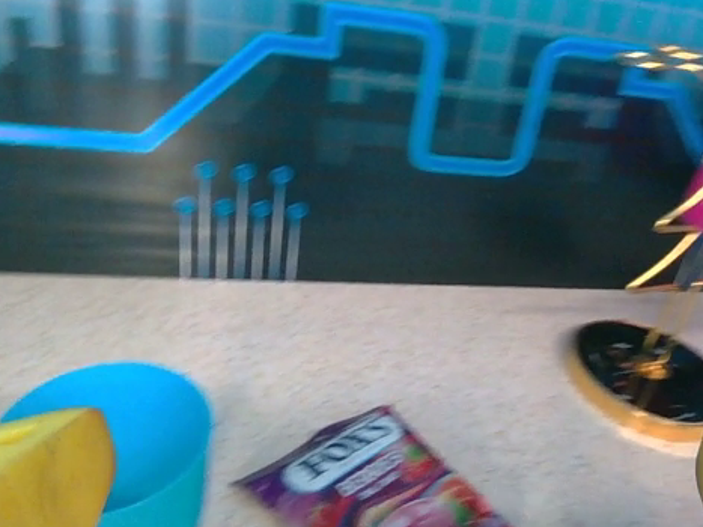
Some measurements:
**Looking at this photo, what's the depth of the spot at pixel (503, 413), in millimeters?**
around 519 mm

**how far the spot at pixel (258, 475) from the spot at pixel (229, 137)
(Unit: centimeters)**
around 31.2 cm

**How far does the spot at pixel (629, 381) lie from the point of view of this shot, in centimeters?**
around 54.2 cm

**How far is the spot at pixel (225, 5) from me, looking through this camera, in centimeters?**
around 51.0 cm

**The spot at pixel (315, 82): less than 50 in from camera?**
yes

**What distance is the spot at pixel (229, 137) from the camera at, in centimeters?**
around 57.2 cm

